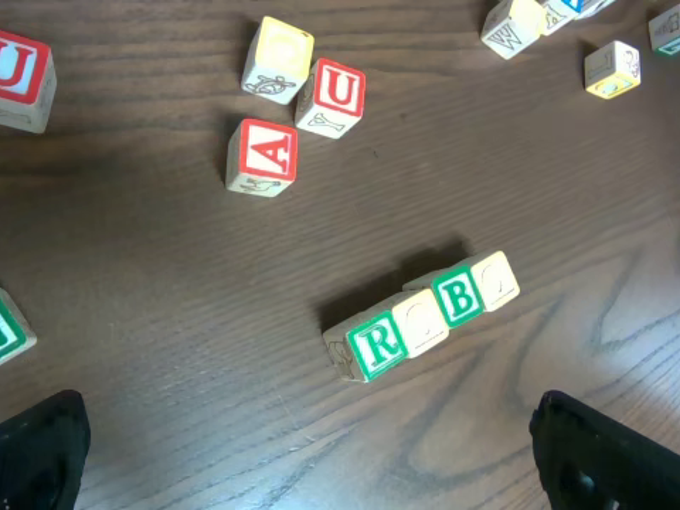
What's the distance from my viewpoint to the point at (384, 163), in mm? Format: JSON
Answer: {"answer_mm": 301}
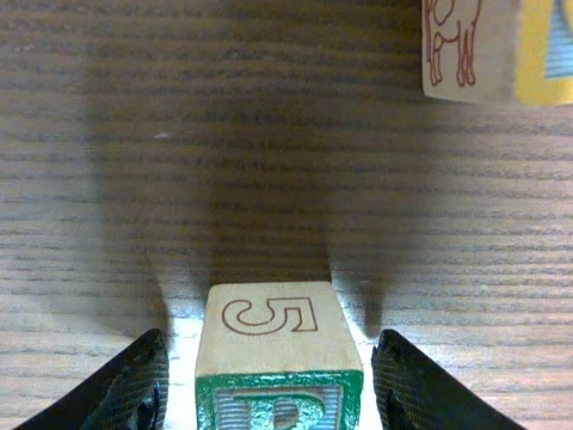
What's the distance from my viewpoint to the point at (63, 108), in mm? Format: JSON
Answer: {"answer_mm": 77}
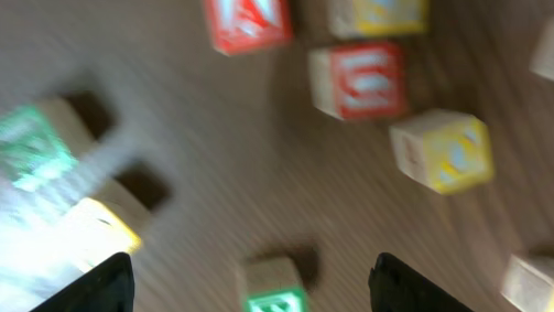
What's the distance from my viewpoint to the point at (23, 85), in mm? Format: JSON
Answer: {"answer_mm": 162}
